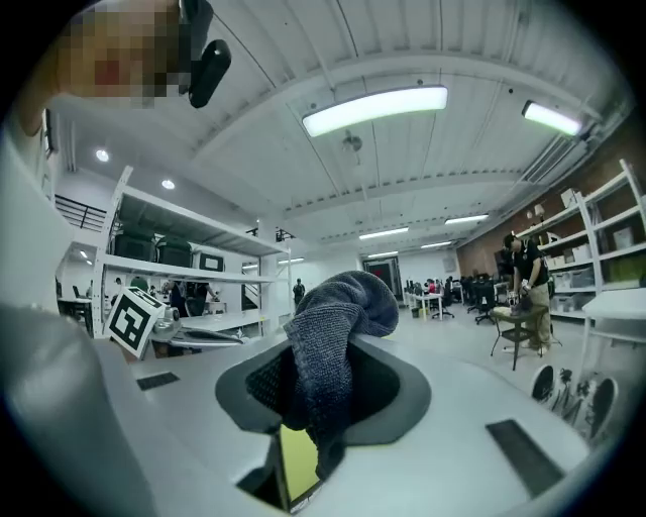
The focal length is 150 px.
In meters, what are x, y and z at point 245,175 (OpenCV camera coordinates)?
(-1.161, -1.201, 1.913)

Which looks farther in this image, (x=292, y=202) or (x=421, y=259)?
(x=421, y=259)

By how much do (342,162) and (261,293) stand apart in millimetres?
2291

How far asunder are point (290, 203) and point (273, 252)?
1.152 meters

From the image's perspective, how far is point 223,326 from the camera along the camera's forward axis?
106.6cm

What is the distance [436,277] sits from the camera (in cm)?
500.1

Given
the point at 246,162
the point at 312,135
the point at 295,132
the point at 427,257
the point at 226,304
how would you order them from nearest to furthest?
the point at 312,135, the point at 295,132, the point at 246,162, the point at 226,304, the point at 427,257

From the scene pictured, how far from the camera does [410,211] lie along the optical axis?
3.385 m

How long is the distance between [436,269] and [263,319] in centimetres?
602.7

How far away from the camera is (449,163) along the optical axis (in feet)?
5.793

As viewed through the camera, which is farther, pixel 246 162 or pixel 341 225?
pixel 341 225

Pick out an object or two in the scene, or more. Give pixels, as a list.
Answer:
- cloth [332, 333]

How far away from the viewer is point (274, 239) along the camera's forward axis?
275.4 cm

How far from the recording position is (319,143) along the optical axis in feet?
5.188

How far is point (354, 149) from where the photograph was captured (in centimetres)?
127.5

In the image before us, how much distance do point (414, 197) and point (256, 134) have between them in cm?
296.5

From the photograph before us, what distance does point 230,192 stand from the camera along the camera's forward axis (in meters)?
1.899

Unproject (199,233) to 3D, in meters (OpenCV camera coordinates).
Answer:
(-1.240, -0.235, 1.238)
